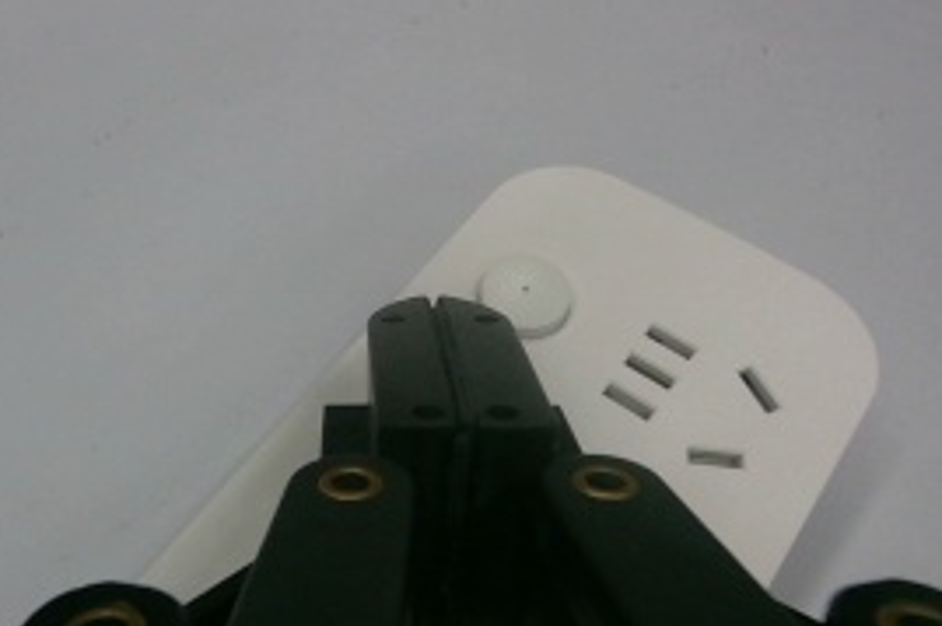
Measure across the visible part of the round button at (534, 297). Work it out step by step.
Actual span ≈ 1.5 cm
Endpoints: (495, 264), (564, 322)
Apparent span = √((564 - 495)² + (322 - 264)²) = 90 px
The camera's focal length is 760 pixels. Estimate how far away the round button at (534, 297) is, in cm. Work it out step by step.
Depth = focal length · actual span / apparent span = 760 · 1.5 / 90 = 12.7 cm
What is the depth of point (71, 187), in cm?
17.7
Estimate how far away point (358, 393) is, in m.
0.105
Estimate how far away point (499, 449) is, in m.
0.083
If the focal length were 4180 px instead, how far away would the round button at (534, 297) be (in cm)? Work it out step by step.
Depth = focal length · actual span / apparent span = 4180 · 1.5 / 90 = 69.7 cm
